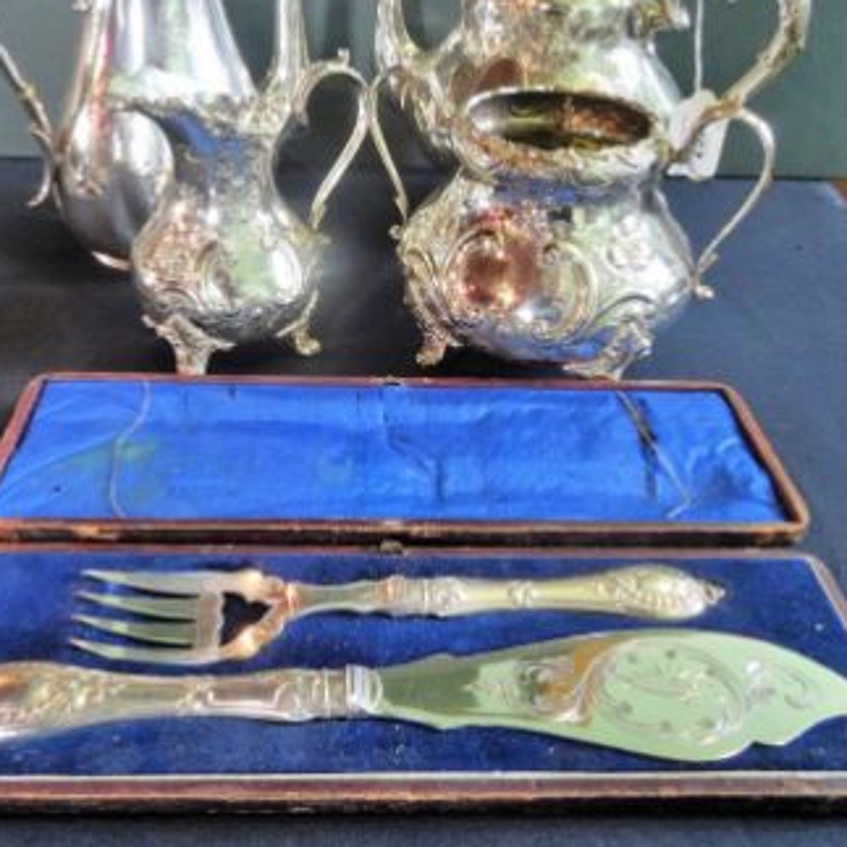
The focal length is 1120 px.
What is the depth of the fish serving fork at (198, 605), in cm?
52.3
